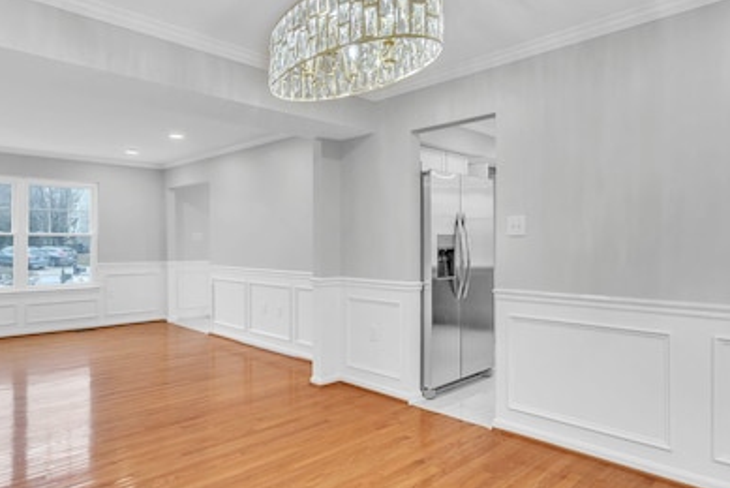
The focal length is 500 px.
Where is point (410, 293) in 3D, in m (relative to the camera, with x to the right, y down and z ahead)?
(0.38, 0.41, 4.12)

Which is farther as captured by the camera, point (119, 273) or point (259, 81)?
point (119, 273)

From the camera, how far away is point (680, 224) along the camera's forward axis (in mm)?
2646

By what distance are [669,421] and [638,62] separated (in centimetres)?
202

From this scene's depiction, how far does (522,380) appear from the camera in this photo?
10.9 feet

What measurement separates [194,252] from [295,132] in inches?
200

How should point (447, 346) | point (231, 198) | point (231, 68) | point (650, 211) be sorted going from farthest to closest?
point (231, 198)
point (447, 346)
point (231, 68)
point (650, 211)

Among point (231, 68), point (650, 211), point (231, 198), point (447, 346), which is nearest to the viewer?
point (650, 211)

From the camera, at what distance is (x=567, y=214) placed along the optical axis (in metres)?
3.09

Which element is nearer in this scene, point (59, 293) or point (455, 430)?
point (455, 430)

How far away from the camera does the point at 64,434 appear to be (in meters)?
3.49

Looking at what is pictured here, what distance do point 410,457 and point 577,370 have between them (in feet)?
3.82

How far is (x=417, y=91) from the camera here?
398 cm

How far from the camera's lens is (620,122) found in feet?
9.41

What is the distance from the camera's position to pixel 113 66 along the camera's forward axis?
9.41 feet

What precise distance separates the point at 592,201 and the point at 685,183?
505 mm

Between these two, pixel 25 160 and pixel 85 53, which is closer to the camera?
pixel 85 53

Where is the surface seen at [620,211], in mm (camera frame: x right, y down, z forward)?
(1500, -192, 2861)

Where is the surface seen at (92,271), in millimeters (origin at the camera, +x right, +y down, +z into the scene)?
(-4072, 411, 7703)

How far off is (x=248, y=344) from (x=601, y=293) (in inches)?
182

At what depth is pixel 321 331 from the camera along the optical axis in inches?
182

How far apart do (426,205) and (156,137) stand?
373cm

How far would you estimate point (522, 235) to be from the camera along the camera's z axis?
3315 mm
